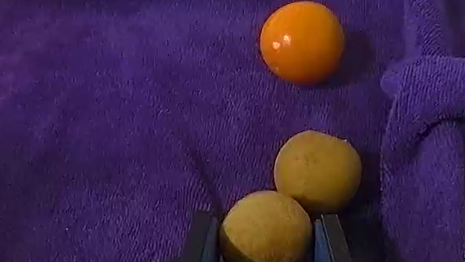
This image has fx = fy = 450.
### Suppose the image is rotated 180 degrees. Which of the glossy orange fruit located at x=301, y=42 or the small yellowish fruit located at x=266, y=234 would end up nearer the top edge?
1) the glossy orange fruit
2) the small yellowish fruit
2

### With image rows numbered from the top starting at zero, is the row number of the glossy orange fruit located at x=301, y=42 smaller than that of the matching yellowish fruit located at x=318, y=169?
1) yes
2) no
1

### If the small yellowish fruit located at x=266, y=234 and the glossy orange fruit located at x=301, y=42 were towed in a line straight toward the camera, would the glossy orange fruit located at x=301, y=42 be in front?
1) yes
2) no
2

### Hit the matching yellowish fruit located at x=318, y=169 from its left side, as seen in the image: would it move toward the picture's middle?
1) no
2) yes
1

### Cropping slivers off the image's lower edge, which object is lost sooner, the small yellowish fruit located at x=266, y=234 or the matching yellowish fruit located at x=318, y=169?
1) the matching yellowish fruit
2) the small yellowish fruit
2

